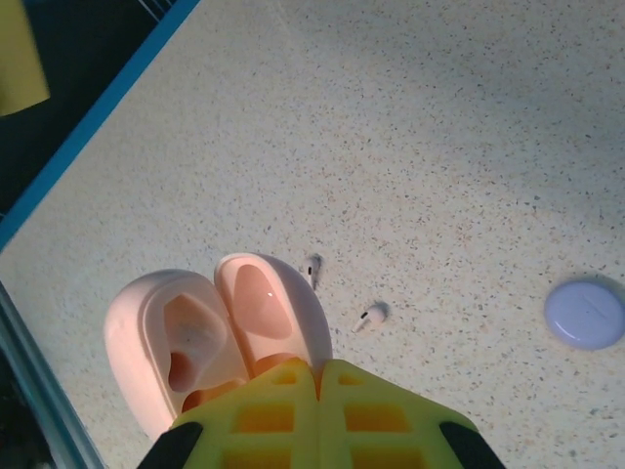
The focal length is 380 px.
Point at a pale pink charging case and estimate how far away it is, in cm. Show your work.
Location: (187, 341)
Edges: (113, 373), (311, 288)
Span in the image = √((311 − 113)² + (373 − 288)²) = 215 px
True span ≈ 5.1 cm
Depth = focal length × true span ÷ span in the image = 380 × 5.1 ÷ 215 = 9.0 cm
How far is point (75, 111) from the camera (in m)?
0.65
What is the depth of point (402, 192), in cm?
37.1
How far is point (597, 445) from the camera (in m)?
0.25
